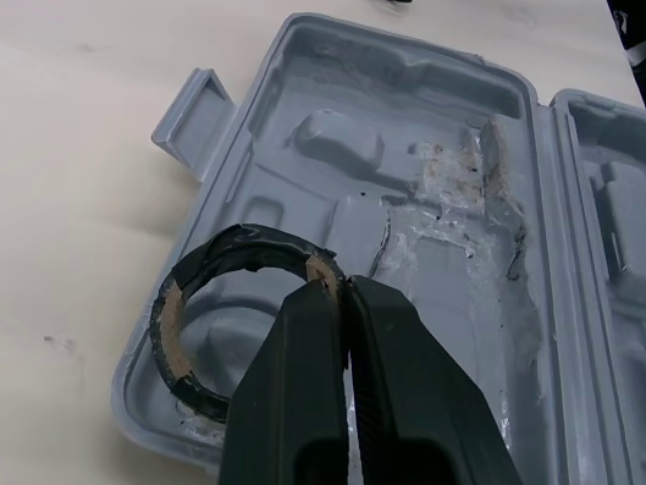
Query: From the spot at pixel (78, 450), how far is the spot at pixel (148, 484) in millimetres?
Result: 21 mm
Query: Which sits closer to the camera, the spot at pixel (327, 290) or the spot at pixel (486, 425), in this frame?
Result: the spot at pixel (486, 425)
Query: Ranking the spot at pixel (78, 450) and the spot at pixel (391, 309) by distance from the camera, which comes out farther?
Result: the spot at pixel (78, 450)
Query: Checking: how far is the spot at pixel (486, 425) from the spot at pixel (32, 424) in millimetres?
Result: 118 mm
